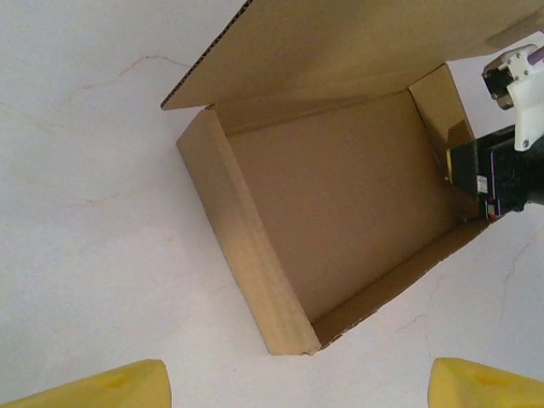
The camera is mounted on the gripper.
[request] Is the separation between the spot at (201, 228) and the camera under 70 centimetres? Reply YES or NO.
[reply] YES
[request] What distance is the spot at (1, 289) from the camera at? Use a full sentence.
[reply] From the lens, the spot at (1, 289) is about 21.7 centimetres away.
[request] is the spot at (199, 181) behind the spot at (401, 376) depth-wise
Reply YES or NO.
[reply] NO
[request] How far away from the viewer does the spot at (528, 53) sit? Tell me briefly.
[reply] The depth of the spot at (528, 53) is 31.2 centimetres.
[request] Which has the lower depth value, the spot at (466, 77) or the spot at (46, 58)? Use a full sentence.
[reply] Comparing how far the spot at (466, 77) and the spot at (46, 58) are from the camera, the nearer is the spot at (46, 58).
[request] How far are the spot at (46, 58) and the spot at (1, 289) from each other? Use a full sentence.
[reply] The spot at (46, 58) and the spot at (1, 289) are 13.9 centimetres apart.
